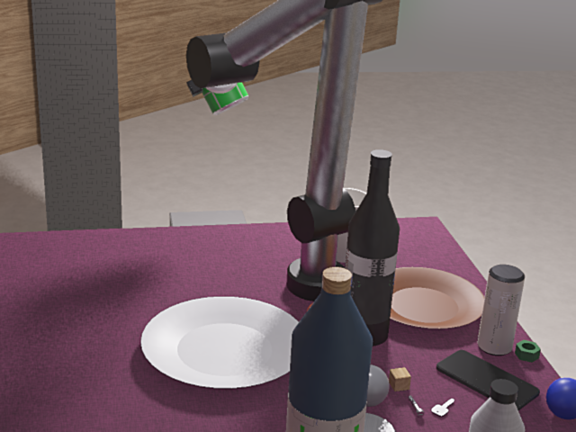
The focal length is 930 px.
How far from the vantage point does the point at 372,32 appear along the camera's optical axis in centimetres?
641.8

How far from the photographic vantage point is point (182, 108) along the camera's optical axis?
16.990 feet

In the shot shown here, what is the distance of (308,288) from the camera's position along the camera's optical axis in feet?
4.989

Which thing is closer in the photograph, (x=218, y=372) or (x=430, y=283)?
(x=218, y=372)

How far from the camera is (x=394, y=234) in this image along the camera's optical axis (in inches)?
53.13

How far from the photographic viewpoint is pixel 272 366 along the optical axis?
1340mm

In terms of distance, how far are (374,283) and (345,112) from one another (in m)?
0.263

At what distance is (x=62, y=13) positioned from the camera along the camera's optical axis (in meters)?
2.928

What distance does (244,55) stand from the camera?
1378mm

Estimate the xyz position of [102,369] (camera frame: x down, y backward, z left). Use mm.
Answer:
(220, -1331, 266)

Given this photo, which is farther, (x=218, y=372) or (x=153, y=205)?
(x=153, y=205)

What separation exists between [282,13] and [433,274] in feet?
1.767

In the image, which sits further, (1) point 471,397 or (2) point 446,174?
(2) point 446,174

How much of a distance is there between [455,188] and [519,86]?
1.820m

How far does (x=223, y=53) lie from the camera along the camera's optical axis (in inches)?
54.10

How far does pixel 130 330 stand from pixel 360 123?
12.406ft

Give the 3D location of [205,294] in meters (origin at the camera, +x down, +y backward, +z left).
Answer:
(0.130, -1.536, 0.136)
